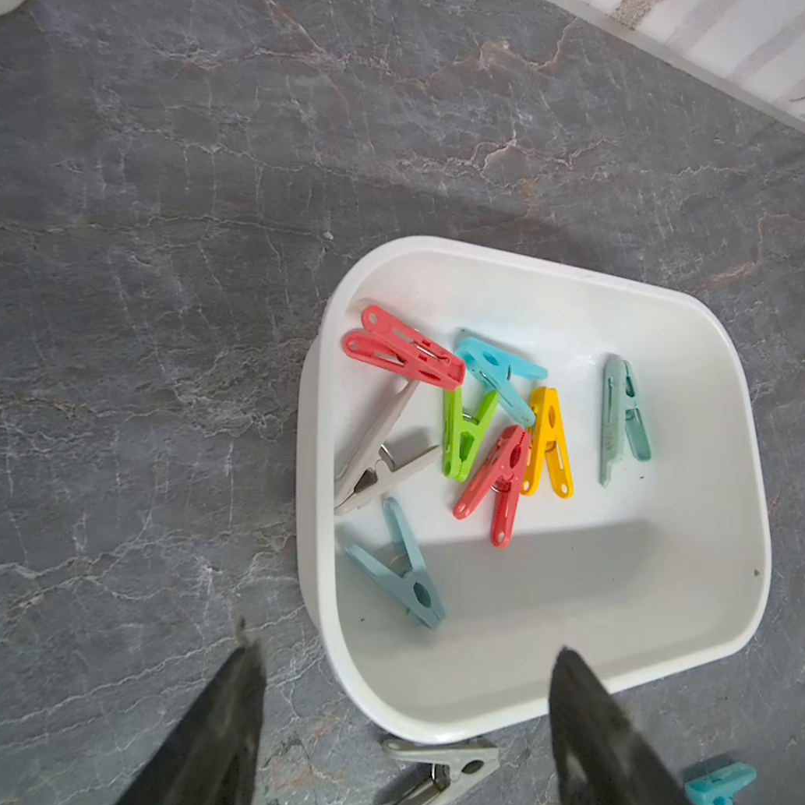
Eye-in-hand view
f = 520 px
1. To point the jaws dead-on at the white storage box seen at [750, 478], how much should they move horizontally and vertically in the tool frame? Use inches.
right by 7.1; down by 3.2
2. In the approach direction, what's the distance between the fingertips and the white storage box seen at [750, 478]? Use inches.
6.2
